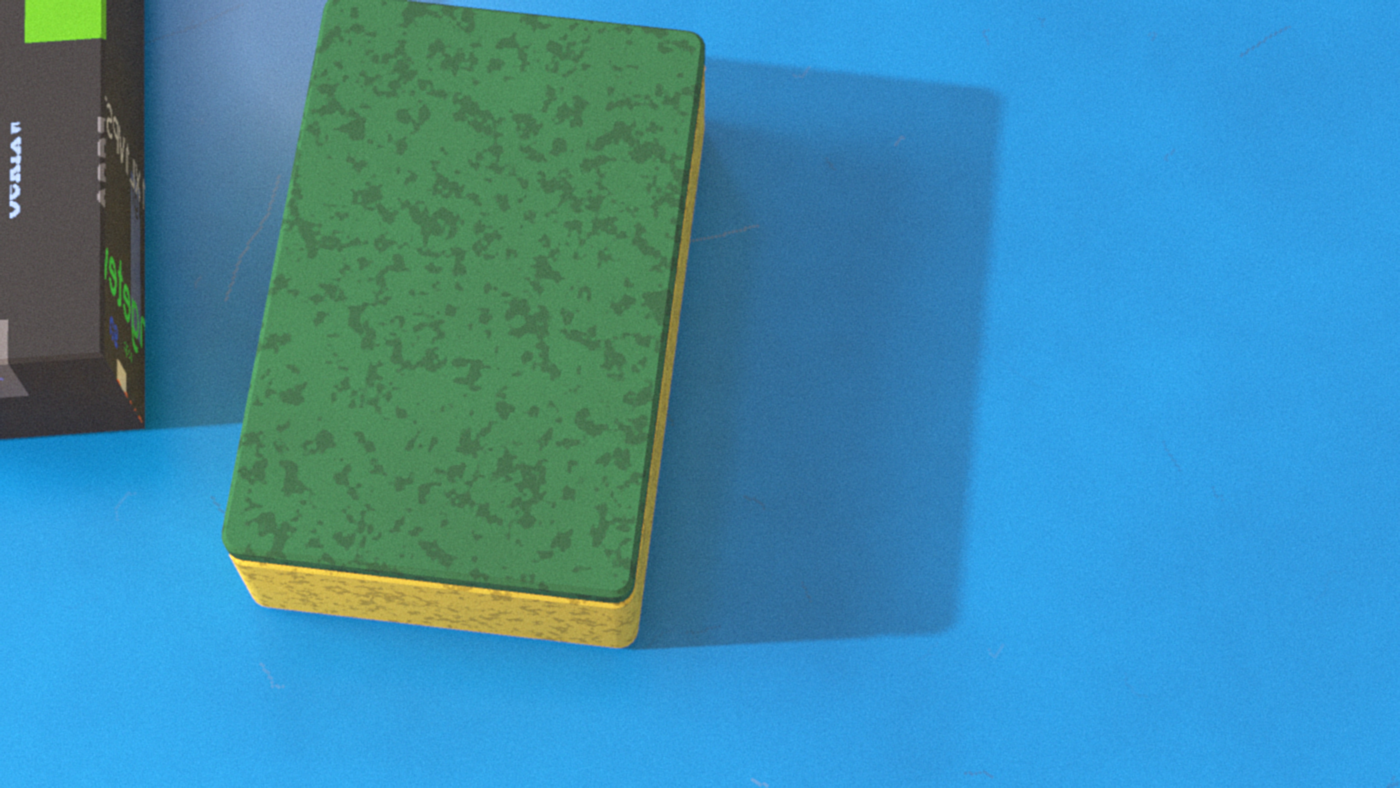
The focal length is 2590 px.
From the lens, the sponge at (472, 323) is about 47.5 cm away.
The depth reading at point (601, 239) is 48.1 cm.
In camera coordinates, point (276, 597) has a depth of 48.4 cm.
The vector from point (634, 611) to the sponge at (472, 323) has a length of 6.1 cm.
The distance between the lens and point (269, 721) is 48.5 cm.
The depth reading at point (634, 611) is 47.3 cm.
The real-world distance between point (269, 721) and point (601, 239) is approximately 11.0 cm.
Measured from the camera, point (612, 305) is 47.6 cm away.
